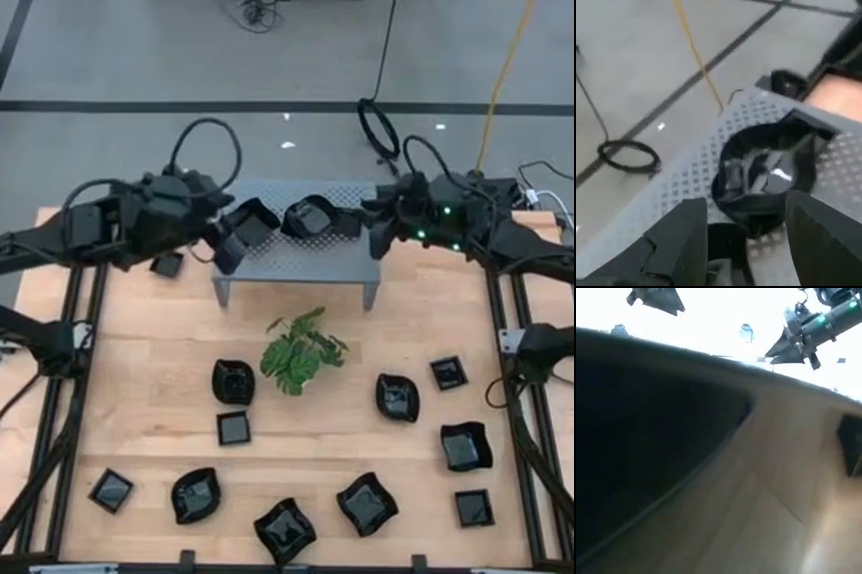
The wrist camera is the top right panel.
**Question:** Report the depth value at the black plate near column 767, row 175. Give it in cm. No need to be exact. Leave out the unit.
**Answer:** 33

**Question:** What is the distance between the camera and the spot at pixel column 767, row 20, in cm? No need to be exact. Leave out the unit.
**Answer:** 257

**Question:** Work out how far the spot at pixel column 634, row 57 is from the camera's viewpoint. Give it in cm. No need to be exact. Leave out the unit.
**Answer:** 253

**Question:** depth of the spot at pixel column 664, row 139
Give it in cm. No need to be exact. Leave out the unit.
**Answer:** 188

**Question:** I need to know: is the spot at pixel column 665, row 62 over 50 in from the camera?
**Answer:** yep

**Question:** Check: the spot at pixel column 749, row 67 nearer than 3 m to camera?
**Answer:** yep

